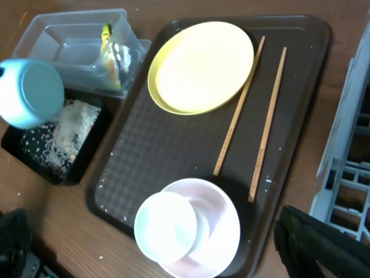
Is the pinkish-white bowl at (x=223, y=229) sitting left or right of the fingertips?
right

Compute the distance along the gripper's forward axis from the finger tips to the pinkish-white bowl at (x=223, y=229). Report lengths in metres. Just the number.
0.155

